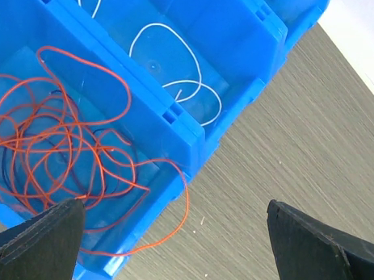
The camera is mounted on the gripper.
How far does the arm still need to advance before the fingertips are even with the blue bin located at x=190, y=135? 11.8cm
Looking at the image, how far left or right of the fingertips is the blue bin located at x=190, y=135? right by 1.1cm
